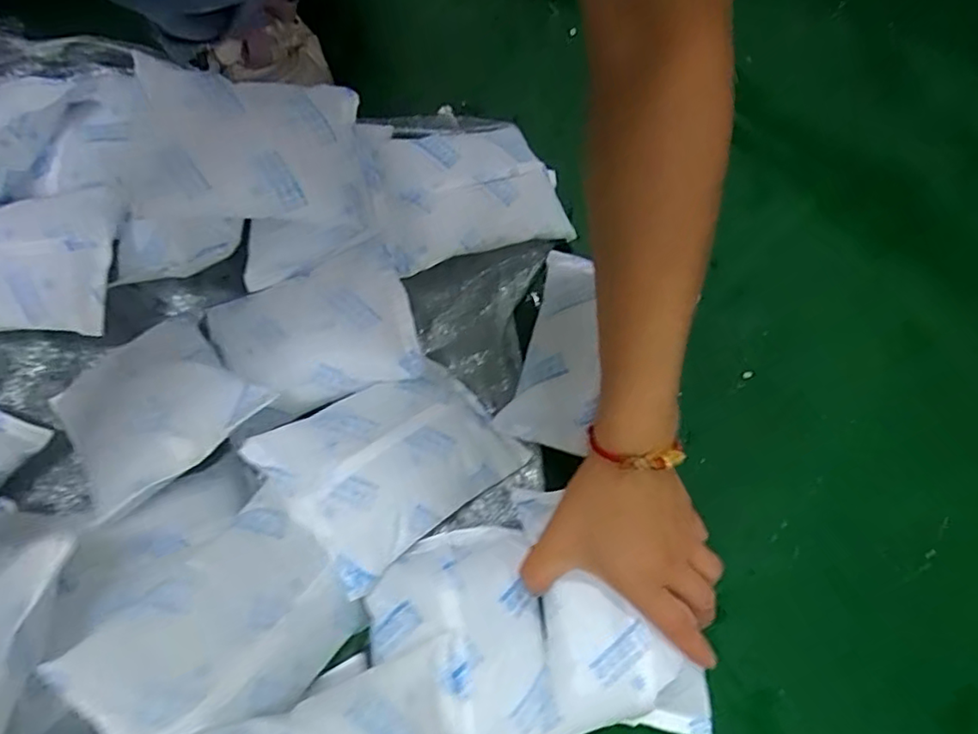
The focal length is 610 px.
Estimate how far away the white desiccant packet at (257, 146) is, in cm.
43.2
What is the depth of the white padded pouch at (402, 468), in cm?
41.2
